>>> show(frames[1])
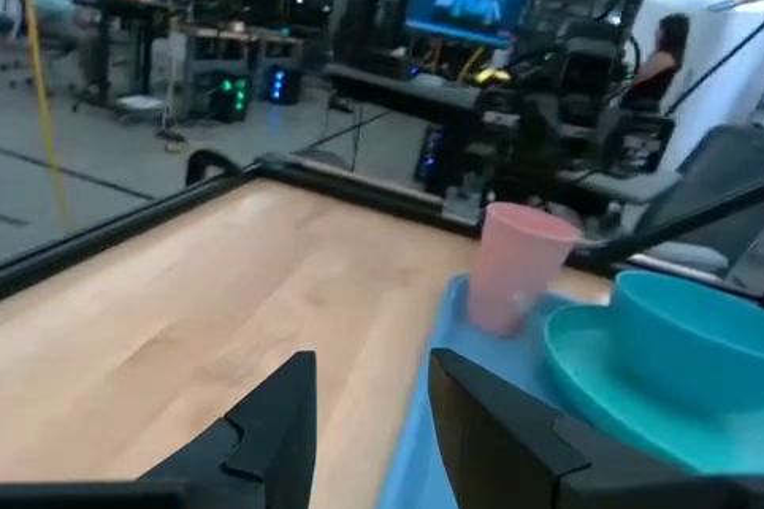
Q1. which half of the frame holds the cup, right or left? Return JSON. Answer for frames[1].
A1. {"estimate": "right"}

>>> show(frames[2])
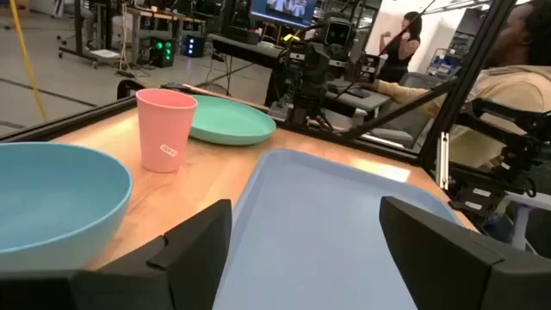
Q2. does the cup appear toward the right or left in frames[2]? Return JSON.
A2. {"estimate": "left"}

